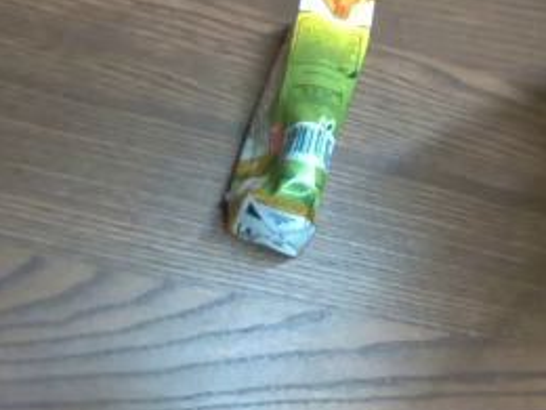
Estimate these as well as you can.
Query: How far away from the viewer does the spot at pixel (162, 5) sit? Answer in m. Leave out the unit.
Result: 0.39
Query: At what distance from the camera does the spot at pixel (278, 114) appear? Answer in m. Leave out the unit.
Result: 0.33
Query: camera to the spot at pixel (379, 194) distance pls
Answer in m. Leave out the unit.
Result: 0.38
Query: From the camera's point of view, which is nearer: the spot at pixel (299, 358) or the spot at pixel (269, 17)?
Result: spot at pixel (299, 358)
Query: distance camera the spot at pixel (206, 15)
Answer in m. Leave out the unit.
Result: 0.39
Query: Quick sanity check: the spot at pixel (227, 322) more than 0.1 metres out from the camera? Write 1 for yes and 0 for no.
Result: 1
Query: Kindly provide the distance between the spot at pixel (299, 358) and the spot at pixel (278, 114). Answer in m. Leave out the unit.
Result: 0.12
